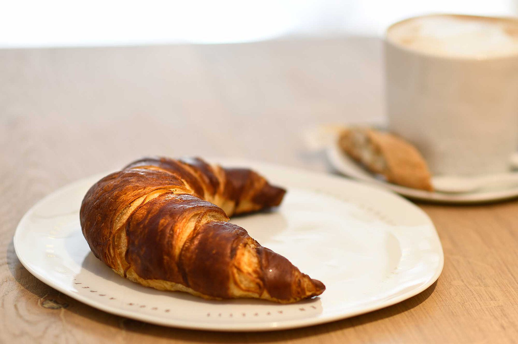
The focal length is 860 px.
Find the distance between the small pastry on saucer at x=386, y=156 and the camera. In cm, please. 54.7
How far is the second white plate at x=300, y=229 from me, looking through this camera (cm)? 48.1
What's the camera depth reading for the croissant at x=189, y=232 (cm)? 40.9
